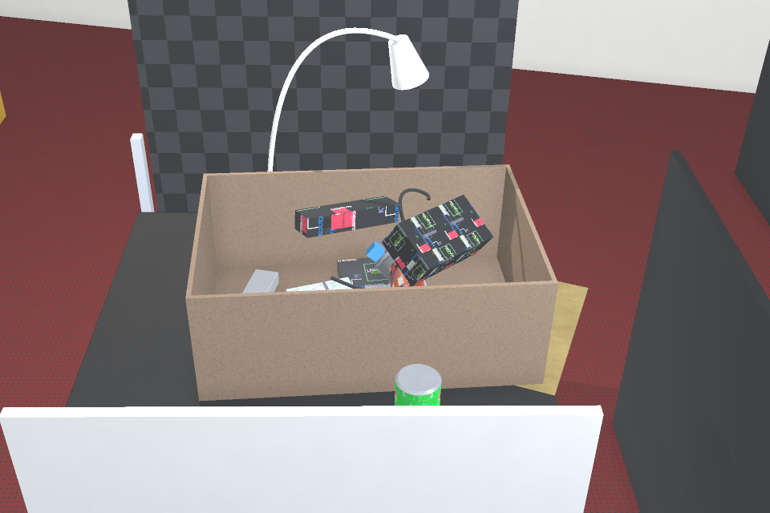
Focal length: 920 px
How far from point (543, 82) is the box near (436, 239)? 293 centimetres
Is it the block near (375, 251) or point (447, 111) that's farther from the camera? Probably point (447, 111).
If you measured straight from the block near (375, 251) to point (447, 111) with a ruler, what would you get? I'd say 53 centimetres.
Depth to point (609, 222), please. It's 334 centimetres away.
